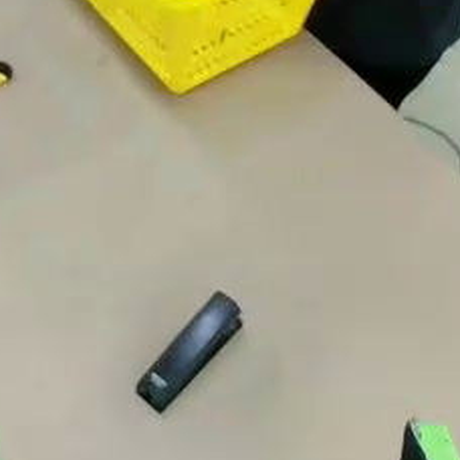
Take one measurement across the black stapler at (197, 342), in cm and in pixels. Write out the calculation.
Actual size ~ 11.8 cm
Edge pixels: (144, 400), (235, 303)
Size in the image = sqrt((235 - 144)**2 + (400 - 303)**2) = 133 px
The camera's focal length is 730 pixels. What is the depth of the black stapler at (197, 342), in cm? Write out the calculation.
Depth = focal length * actual size / size in the image = 730 * 11.8 / 133 = 64.8 cm
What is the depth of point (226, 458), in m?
0.63
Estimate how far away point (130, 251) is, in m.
0.73
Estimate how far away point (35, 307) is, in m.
0.69
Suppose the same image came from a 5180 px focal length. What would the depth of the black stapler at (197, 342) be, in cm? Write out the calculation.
Depth = focal length * actual size / size in the image = 5180 * 11.8 / 133 = 459.6 cm
